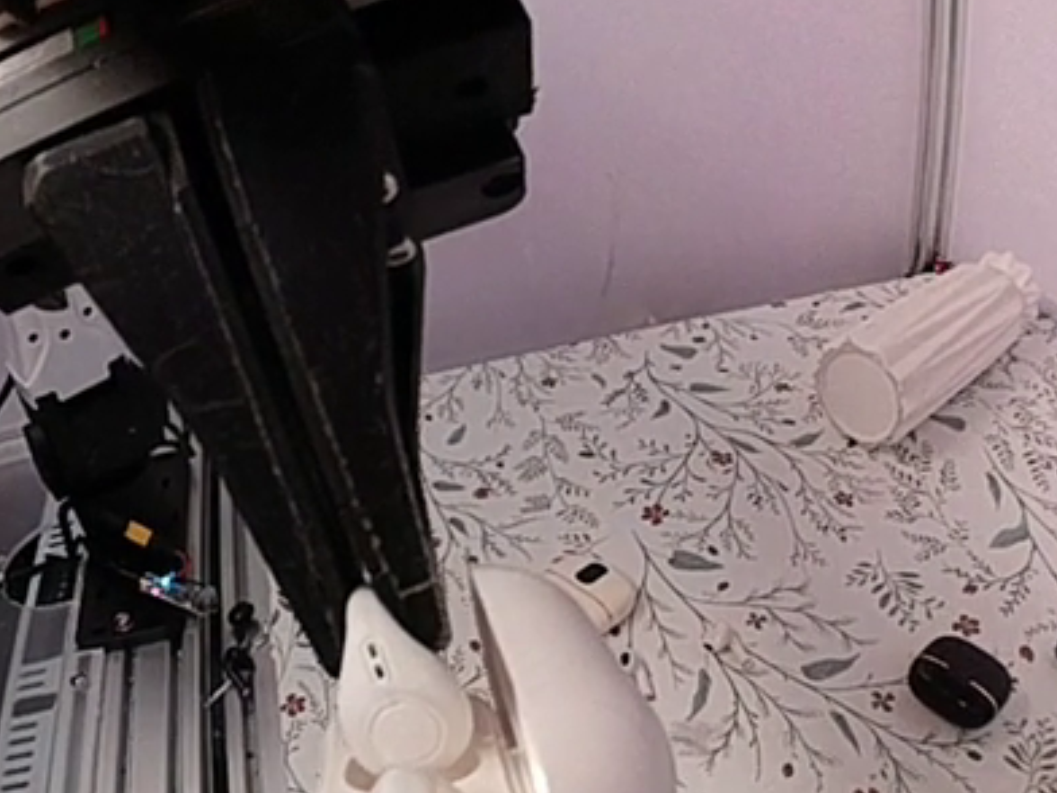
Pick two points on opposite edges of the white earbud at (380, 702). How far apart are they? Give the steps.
Actual size ≈ 1.4 cm
Opposite edges: (346, 737), (430, 653)
Size in pixels = √((430 - 346)² + (737 - 653)²) = 119 px
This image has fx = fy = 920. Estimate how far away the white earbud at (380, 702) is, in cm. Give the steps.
Distance from the camera = focal length · actual size / size in pixels = 920 · 1.4 / 119 = 10.8 cm
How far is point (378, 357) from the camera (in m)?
0.110
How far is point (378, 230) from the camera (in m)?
0.109
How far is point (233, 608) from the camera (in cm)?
55.3
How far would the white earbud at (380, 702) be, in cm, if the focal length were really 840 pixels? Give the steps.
Distance from the camera = focal length · actual size / size in pixels = 840 · 1.4 / 119 = 9.9 cm
